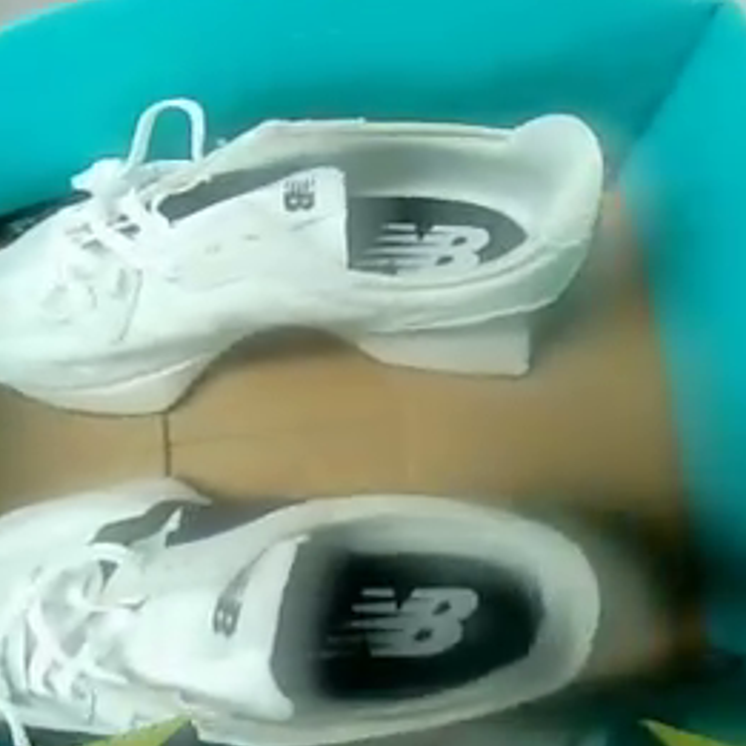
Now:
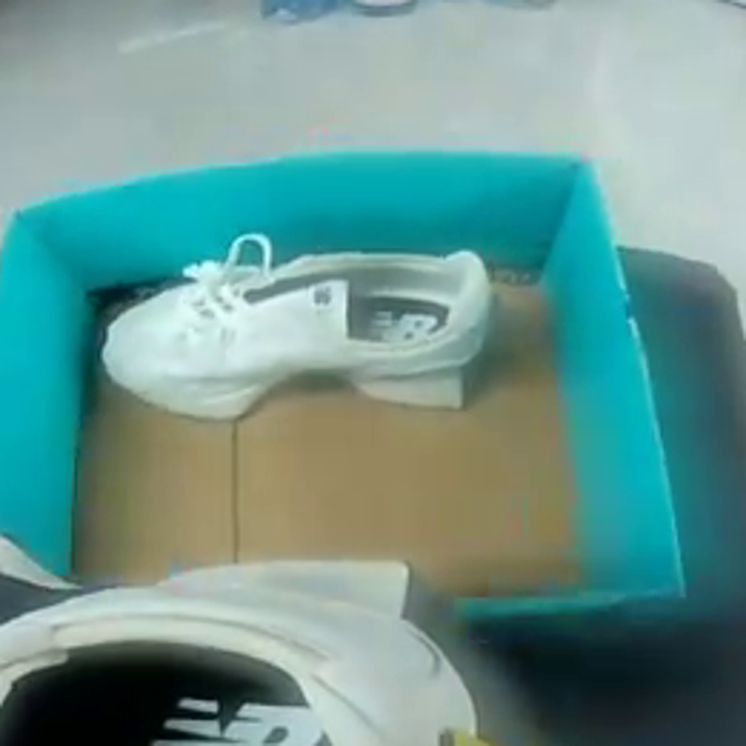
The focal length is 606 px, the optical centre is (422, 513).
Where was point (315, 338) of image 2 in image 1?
[290, 273]
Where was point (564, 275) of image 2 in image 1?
[677, 166]
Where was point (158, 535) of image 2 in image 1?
hidden
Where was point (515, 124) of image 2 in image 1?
hidden
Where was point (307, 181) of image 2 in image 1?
[267, 7]
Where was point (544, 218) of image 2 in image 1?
[648, 88]
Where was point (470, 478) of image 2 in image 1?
[543, 488]
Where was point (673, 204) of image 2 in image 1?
hidden
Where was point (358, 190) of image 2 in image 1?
[358, 21]
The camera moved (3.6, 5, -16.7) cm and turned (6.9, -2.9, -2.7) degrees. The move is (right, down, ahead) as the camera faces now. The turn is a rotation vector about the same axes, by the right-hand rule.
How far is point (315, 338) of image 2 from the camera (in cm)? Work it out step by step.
Same point in image 1: (290, 273)
Lens distortion: too large to triangulate
Estimated depth ~ 36.3 cm
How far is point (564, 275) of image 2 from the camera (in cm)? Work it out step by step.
Same point in image 1: (677, 166)
Lens distortion: too large to triangulate
Estimated depth ~ 41.2 cm
